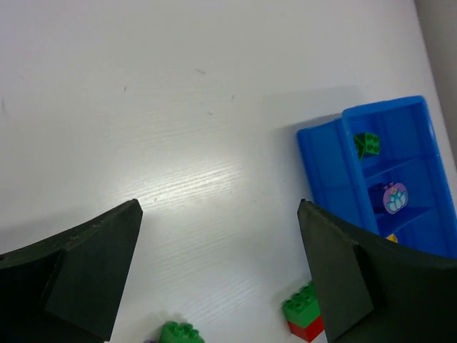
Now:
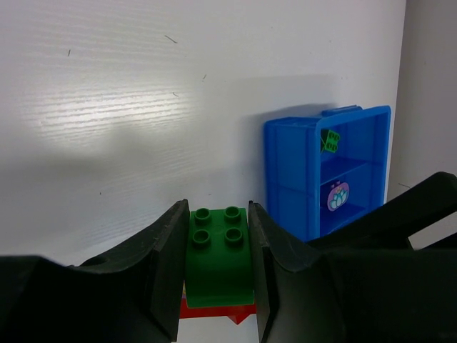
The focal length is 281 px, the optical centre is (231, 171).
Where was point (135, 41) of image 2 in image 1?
[172, 76]
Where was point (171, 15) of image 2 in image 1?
[198, 54]
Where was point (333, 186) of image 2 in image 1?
[386, 187]
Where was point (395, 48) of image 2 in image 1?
[419, 54]
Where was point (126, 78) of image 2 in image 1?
[169, 104]
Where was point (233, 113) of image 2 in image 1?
[265, 126]
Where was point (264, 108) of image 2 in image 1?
[294, 120]
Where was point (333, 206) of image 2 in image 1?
[393, 208]
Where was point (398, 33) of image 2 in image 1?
[418, 42]
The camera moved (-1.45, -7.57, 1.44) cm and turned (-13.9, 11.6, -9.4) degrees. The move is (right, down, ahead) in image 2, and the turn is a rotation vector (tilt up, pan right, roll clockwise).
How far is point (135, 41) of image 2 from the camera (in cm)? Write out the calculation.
Match in image 1: (172, 76)
Lens distortion: small
Corrected for the turn = (172, 76) rotated by (13.9, -11.6, 9.4) degrees = (123, -34)
Disparity in y = -34 − 41 = -75 px
Pixels from centre = -34 − 171 = -205 px
Depth = (focal length × move down − pixels from centre × move ahead) ÷ disparity = (281 × (-7.57) − (-205) × 1.44) ÷ (-75) = (-2127.17 − (-295.2)) ÷ (-75) = -1831.97 ÷ (-75) = 24.4 cm
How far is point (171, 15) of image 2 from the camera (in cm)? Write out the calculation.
Match in image 1: (198, 54)
Lens distortion: small
Corrected for the turn = (198, 54) rotated by (13.9, -11.6, 9.4) degrees = (158, -55)
Disparity in y = -55 − 15 = -70 px
Pixels from centre = -55 − 171 = -226 px
Depth = (focal length × move down − pixels from centre × move ahead) ÷ disparity = (281 × (-7.57) − (-226) × 1.44) ÷ (-70) = (-2127.17 − (-325.44)) ÷ (-70) = -1801.73 ÷ (-70) = 25.7 cm
